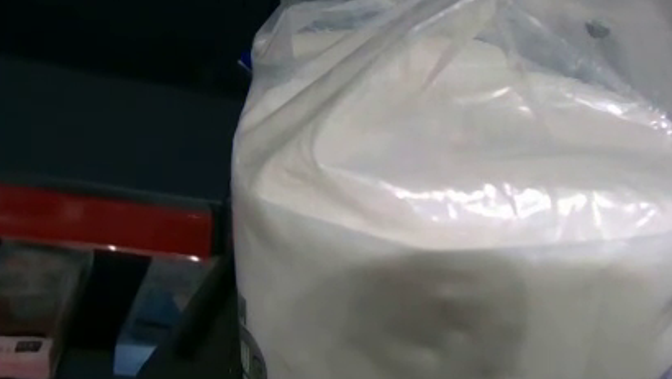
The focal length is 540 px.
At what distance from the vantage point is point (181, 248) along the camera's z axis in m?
0.403

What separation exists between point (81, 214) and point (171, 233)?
0.061 meters

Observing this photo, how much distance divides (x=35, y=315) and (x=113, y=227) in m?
0.413

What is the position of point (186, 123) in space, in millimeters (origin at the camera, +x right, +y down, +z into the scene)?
(-124, -54, 469)

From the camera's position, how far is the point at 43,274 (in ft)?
2.456

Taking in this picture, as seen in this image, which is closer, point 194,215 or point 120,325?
point 194,215

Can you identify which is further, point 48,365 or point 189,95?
point 48,365

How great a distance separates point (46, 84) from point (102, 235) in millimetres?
162

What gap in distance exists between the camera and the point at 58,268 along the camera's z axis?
758 mm

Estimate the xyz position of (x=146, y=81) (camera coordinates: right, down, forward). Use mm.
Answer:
(-168, -96, 509)

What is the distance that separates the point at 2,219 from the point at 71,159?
5.9 cm

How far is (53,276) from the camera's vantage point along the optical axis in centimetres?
75.1

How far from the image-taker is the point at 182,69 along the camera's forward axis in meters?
0.515

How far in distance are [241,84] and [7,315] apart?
0.457 metres

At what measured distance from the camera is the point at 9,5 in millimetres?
484

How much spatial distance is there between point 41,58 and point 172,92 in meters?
0.114

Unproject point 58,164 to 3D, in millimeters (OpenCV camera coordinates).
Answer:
(-196, -17, 407)

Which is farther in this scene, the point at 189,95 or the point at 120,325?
the point at 120,325

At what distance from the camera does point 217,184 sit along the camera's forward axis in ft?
1.365

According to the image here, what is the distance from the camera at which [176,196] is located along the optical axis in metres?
0.400

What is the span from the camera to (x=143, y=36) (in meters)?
0.500
